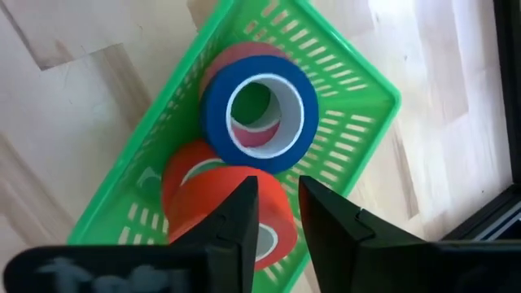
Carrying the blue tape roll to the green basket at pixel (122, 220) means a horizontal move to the left in the frame.
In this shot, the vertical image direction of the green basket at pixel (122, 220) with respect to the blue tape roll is down.
